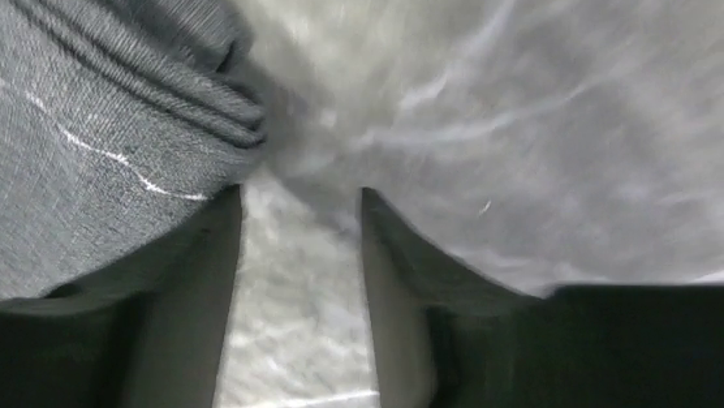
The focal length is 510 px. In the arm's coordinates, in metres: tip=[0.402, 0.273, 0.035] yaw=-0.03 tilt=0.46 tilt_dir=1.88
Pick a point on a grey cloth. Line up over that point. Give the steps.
Grey cloth: pixel (82, 110)
Going straight down, the gripper lands at: (310, 170)
Offset right in the picture ≈ -0.047 m
Offset up in the picture ≈ 0.035 m
Picture right, in the arm's axes = (cos(yaw), sin(yaw)) = (cos(-0.03), sin(-0.03)) = (1.000, -0.030)
Picture up, in the arm's axes = (-sin(yaw), cos(yaw)) = (0.030, 1.000)
Move = offset right · picture right + offset up · picture up = -0.047 · (1.000, -0.030) + 0.035 · (0.030, 1.000) = (-0.046, 0.036) m
New position = tip + move = (0.402, 0.273) + (-0.046, 0.036) = (0.356, 0.309) m
Distance to move = √((-0.046)² + 0.036²) = 0.058 m
Lined up already (within 0.02 m)? 0.058 ≥ 0.02, so no
